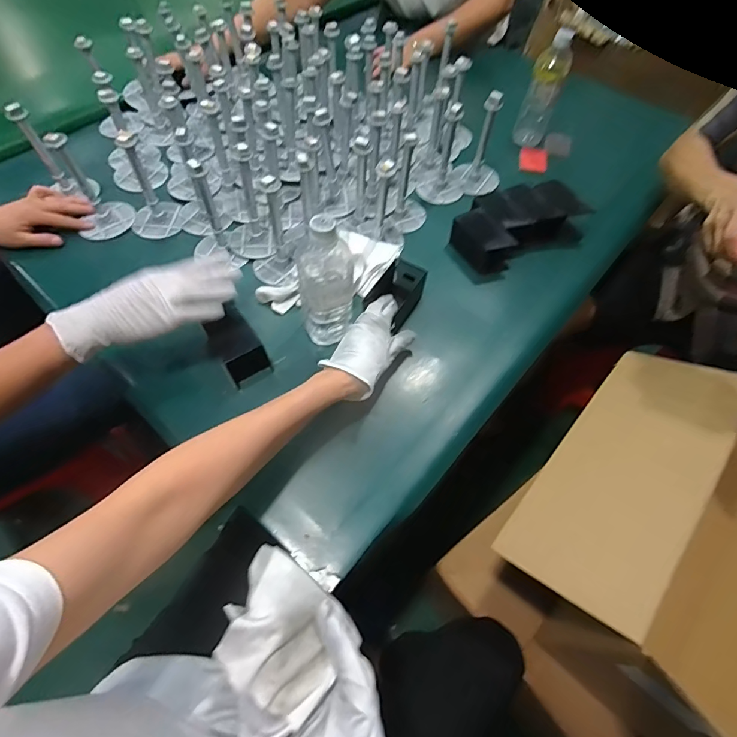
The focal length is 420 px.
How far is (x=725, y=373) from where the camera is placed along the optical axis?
0.70m

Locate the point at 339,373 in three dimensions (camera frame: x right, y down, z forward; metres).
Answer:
(-0.035, 0.006, 0.502)

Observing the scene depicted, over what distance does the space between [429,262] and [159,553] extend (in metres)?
0.58

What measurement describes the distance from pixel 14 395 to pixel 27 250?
0.37m

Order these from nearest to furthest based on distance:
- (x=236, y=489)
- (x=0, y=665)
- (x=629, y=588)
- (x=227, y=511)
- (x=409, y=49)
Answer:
(x=0, y=665) < (x=236, y=489) < (x=629, y=588) < (x=227, y=511) < (x=409, y=49)

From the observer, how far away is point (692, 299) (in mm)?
863

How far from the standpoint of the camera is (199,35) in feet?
2.60

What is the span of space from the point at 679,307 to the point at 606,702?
75.4 centimetres

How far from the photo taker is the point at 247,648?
0.36 meters

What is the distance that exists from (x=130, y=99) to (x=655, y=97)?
4.030ft

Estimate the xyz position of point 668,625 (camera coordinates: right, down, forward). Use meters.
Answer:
(0.437, 0.375, 0.608)

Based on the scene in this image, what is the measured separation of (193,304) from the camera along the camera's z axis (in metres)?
0.51

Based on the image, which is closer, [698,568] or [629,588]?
[629,588]

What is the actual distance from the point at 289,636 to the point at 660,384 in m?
0.69

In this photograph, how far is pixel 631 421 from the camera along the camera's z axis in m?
0.68

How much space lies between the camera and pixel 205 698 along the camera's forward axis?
416mm

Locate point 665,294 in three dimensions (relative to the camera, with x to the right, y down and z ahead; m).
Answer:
(0.610, -0.152, 0.857)

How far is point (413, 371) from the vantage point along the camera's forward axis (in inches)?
23.87

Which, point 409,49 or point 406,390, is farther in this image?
point 409,49

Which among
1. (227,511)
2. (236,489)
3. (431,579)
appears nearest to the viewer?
(236,489)

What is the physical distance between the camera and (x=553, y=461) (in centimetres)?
67.3

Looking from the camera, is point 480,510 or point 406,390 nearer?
point 406,390

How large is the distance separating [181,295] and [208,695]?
43.2 cm
